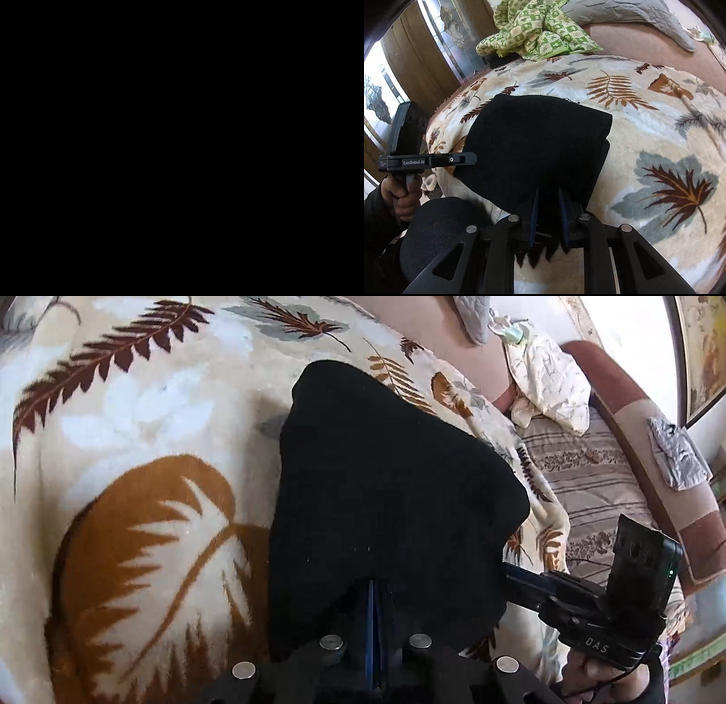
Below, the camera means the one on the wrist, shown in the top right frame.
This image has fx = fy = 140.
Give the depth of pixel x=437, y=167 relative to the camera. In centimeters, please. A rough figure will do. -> approximately 26 centimeters
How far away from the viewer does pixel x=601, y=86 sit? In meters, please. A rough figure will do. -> approximately 0.27 meters
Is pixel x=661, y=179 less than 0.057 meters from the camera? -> no
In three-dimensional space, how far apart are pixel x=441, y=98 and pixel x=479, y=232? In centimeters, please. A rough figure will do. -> approximately 122 centimeters
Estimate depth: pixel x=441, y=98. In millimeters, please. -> approximately 807 millimeters
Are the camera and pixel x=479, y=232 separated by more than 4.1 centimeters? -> yes
